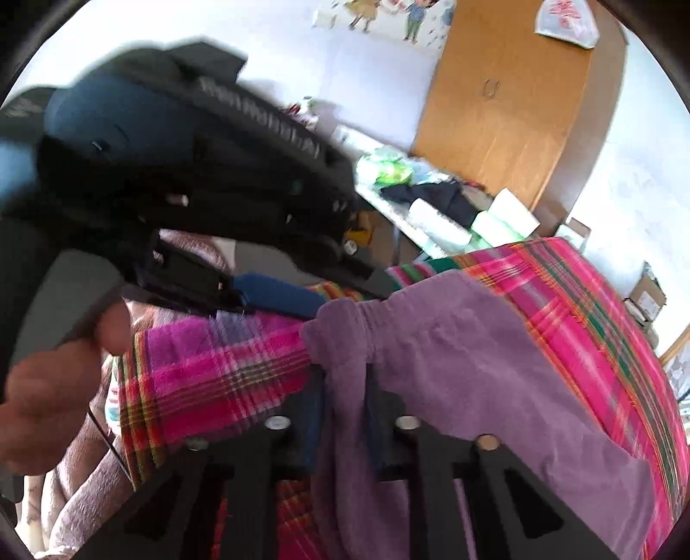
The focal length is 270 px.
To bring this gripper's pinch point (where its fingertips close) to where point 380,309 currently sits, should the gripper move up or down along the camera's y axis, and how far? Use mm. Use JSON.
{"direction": "up", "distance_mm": 33}

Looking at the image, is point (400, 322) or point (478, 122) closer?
point (400, 322)

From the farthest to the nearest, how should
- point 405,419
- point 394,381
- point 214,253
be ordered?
point 214,253, point 394,381, point 405,419

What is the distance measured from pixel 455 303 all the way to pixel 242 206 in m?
0.136

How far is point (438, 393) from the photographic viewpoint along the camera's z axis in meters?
0.111

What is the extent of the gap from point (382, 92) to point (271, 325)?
55.23 inches

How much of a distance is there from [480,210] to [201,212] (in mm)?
797

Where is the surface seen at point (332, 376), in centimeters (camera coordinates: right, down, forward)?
(-0.4, 3.2, 10.9)

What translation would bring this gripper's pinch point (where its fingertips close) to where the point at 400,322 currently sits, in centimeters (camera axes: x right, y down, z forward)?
(2.9, -2.6, 0.6)

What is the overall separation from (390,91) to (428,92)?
23.5 cm

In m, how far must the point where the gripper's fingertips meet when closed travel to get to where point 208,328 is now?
0.082

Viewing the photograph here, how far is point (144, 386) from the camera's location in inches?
4.11

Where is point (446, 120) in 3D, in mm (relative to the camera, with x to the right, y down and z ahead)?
(526, -915, 1021)

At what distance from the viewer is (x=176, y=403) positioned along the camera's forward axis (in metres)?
0.105

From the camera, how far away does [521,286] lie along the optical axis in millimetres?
232

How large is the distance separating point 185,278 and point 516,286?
28.2 cm

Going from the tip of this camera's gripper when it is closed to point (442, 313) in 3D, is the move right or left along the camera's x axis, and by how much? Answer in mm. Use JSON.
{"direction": "right", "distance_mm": 57}

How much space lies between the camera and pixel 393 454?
0.067m

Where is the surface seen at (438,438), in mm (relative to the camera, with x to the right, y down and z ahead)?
(29, 41, 68)

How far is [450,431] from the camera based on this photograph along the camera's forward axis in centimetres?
10.0

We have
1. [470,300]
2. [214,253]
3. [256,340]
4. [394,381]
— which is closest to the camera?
[394,381]

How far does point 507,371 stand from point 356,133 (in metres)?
1.087

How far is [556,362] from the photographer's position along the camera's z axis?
169mm

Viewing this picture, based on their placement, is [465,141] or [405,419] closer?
[405,419]

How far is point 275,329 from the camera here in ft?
0.486

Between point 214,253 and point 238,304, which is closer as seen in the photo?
point 238,304

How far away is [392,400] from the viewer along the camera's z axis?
0.298 feet
